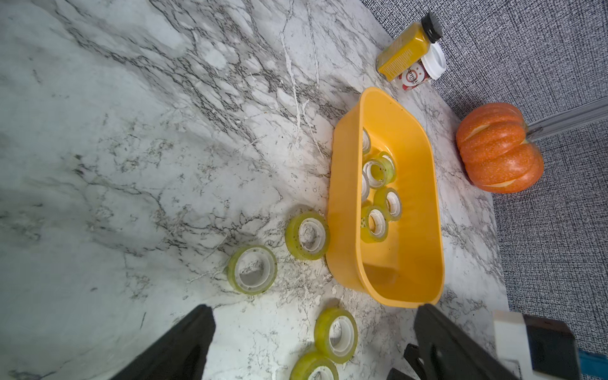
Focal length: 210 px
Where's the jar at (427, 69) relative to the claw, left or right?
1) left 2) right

2

